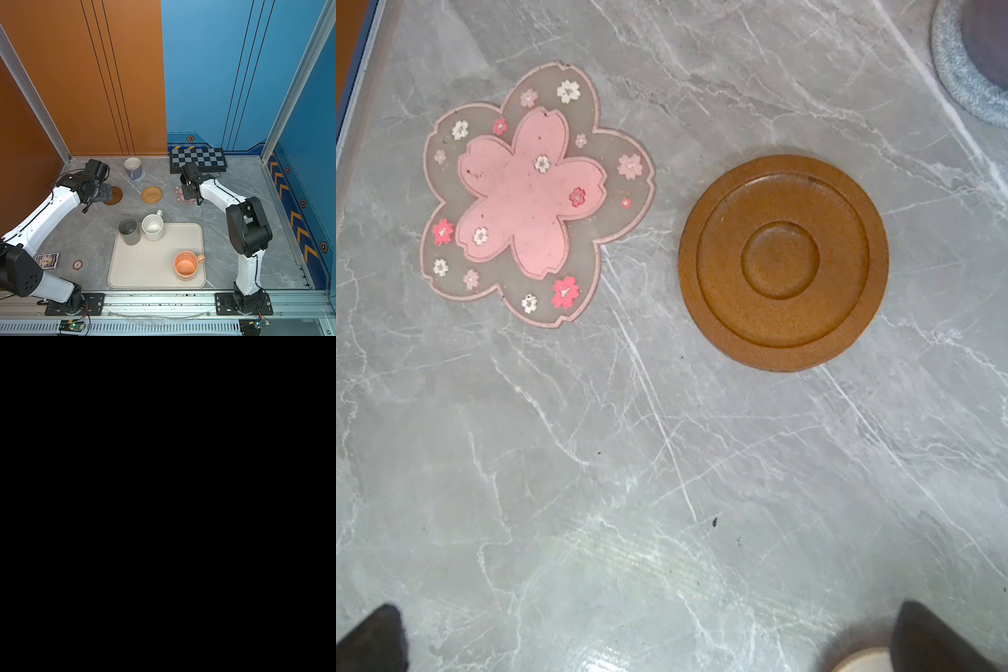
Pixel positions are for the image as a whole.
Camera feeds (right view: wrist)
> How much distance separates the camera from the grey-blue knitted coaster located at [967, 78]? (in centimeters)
26.4 centimeters from the camera.
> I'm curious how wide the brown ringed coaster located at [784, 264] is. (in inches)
Something like 4.2 inches.
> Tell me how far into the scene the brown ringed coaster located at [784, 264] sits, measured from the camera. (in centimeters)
Its depth is about 27.1 centimeters.
